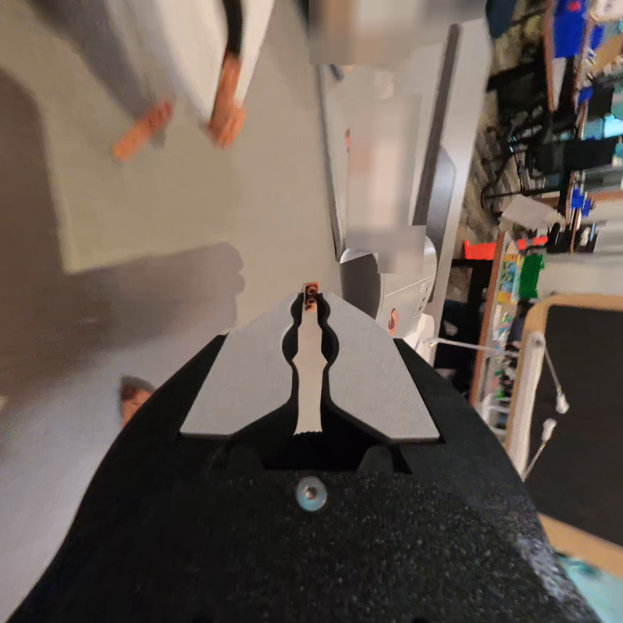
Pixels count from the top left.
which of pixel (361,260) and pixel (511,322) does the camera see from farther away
pixel (511,322)
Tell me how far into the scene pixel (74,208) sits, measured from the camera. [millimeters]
about 139 millimeters
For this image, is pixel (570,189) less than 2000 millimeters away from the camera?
no
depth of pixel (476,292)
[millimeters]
about 1589 millimeters
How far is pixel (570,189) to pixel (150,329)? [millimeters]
about 4332 millimeters
